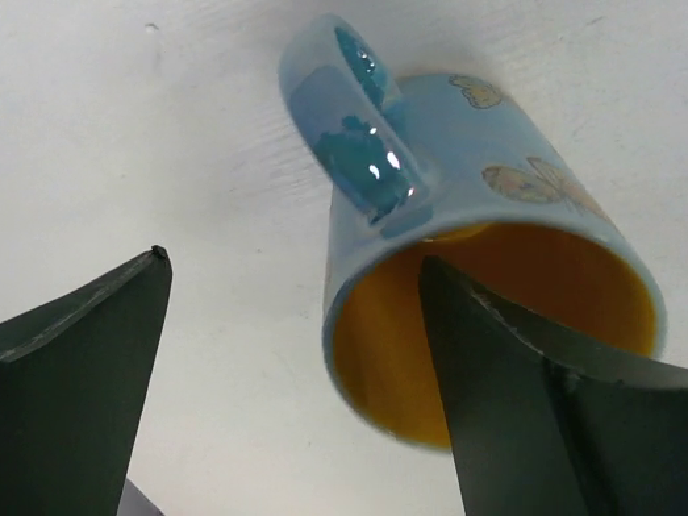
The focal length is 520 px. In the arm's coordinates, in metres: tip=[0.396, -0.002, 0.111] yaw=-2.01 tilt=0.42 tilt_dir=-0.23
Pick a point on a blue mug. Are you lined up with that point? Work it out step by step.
Blue mug: pixel (470, 212)
Going straight down, the gripper lands at: (319, 150)
Gap right in the picture ≈ 0.042 m
Gap up in the picture ≈ 0.031 m (as if seen from straight overhead; perspective puts the point's pixel below the landing spot)
Picture right, in the arm's axes = (cos(yaw), sin(yaw)) = (cos(-2.01), sin(-2.01)) = (-0.425, -0.905)
Picture up, in the arm's axes = (-sin(yaw), cos(yaw)) = (0.905, -0.425)
Move = gap right · picture right + gap up · picture up = 0.042 · (-0.425, -0.905) + 0.031 · (0.905, -0.425) = (0.010, -0.051) m
New position = tip + move = (0.396, -0.002) + (0.010, -0.051) = (0.406, -0.053) m
Distance to move = √(0.010² + (-0.051)²) = 0.052 m
Lined up (within 0.02 m)? 0.052 ≥ 0.02, so no
